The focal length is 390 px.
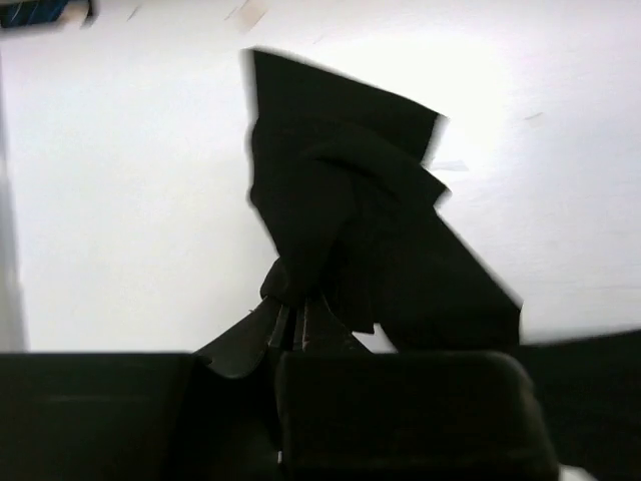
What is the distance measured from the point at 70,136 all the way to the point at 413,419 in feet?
1.484

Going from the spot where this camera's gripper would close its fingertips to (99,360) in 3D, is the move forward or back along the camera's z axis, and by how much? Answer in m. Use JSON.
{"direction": "back", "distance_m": 0.115}

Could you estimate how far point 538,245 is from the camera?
0.330 metres

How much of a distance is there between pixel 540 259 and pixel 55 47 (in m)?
0.495

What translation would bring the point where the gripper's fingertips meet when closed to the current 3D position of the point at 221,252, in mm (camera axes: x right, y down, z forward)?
(-81, -9, 223)

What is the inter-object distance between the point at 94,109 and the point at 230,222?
178mm

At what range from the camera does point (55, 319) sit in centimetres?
40.4

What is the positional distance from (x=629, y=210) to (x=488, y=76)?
16.0 centimetres

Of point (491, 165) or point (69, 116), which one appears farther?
point (69, 116)

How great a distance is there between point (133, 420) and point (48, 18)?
0.489 meters

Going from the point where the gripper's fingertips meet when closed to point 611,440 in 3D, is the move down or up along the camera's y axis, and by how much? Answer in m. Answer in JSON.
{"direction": "down", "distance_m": 0.138}

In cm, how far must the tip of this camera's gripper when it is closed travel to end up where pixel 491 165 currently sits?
25.4

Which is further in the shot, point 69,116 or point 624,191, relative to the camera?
point 69,116

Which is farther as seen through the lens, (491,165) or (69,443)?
(491,165)

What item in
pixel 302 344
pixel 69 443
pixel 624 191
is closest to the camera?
pixel 69 443

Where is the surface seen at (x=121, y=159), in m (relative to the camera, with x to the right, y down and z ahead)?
(-0.187, -0.082, 0.381)

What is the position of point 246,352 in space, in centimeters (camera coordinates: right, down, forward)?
(-1.3, 2.2, 8.0)

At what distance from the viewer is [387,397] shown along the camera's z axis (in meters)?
0.032

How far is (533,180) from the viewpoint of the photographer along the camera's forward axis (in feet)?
1.074

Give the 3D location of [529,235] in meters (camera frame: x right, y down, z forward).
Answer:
(0.183, -0.007, 0.331)

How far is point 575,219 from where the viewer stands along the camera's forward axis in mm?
325

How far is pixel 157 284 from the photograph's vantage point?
0.384 meters

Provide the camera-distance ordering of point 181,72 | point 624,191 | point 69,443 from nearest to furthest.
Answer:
1. point 69,443
2. point 624,191
3. point 181,72

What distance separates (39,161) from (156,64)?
6.22 inches

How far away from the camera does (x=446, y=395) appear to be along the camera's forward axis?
0.104 feet

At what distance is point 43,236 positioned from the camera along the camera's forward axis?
1.313 feet

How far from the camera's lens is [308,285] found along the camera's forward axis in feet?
0.436
